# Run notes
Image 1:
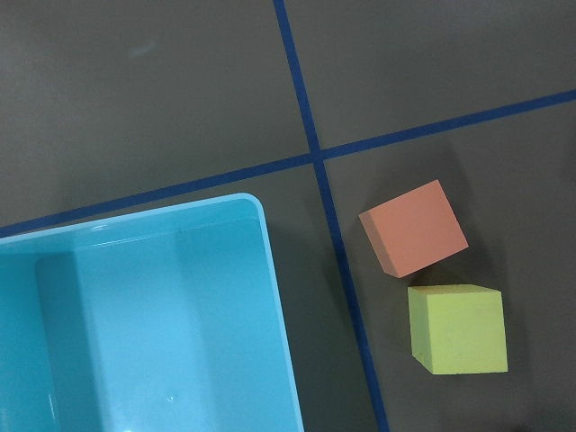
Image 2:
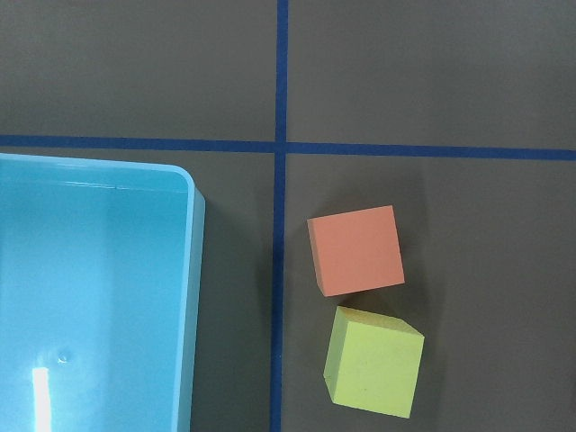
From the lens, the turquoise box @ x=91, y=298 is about 37.0 cm away.
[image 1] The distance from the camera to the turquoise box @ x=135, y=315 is 40.0 cm.
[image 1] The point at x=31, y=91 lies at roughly 41.3 cm from the camera.
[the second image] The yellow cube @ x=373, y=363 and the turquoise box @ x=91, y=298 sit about 24.9 cm from each other.
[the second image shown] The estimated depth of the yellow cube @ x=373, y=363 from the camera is 32.1 cm.
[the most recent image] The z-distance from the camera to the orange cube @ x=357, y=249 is 32.0 cm.
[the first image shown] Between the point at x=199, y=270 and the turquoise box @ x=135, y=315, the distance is 7.5 cm.
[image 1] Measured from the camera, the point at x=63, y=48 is 41.4 cm away.
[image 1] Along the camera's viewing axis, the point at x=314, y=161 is 40.5 cm out.
